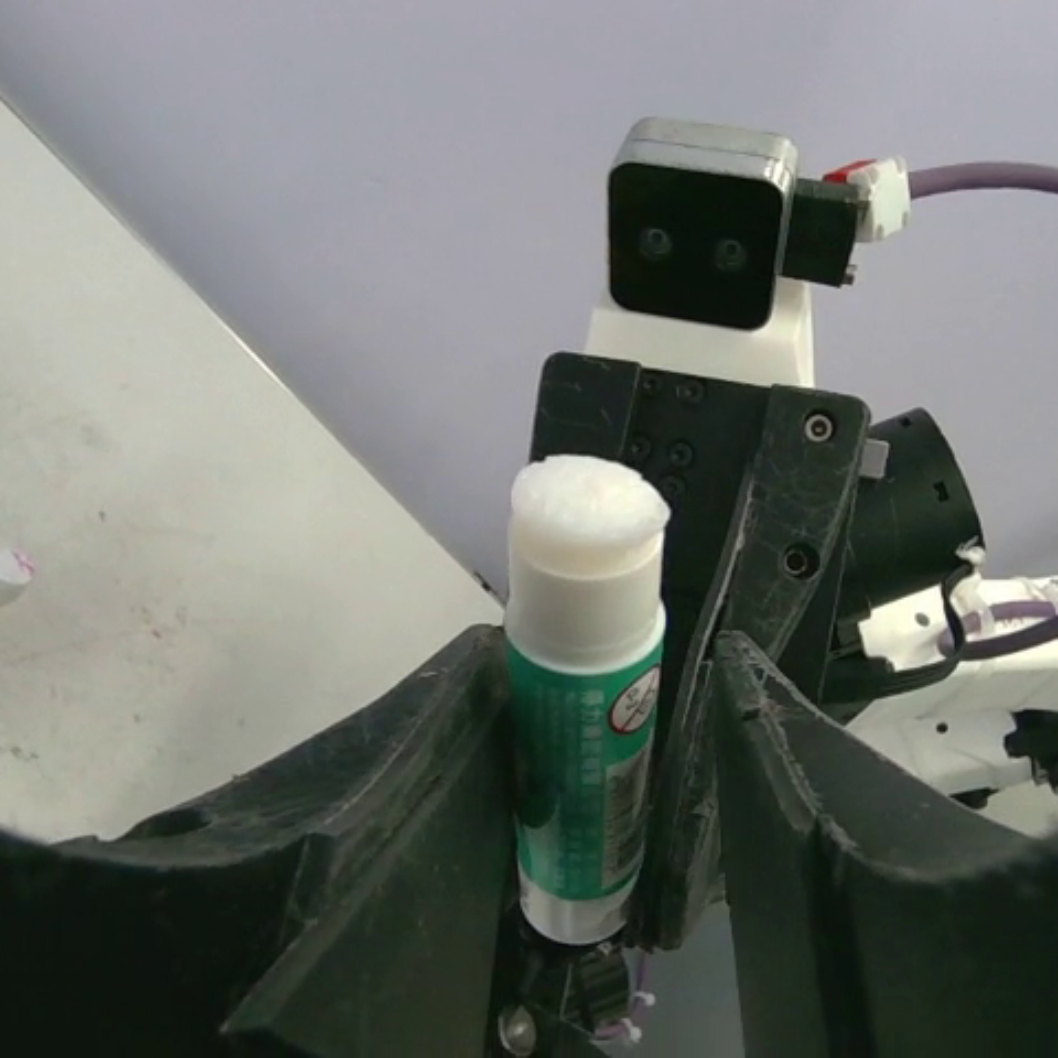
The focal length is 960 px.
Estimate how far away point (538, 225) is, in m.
0.712
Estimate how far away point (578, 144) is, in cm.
68.4
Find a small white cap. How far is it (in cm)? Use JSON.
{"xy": [3, 574], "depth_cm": 44.2}
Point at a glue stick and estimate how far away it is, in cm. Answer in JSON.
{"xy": [587, 618], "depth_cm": 11.6}
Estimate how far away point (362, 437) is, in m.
0.794
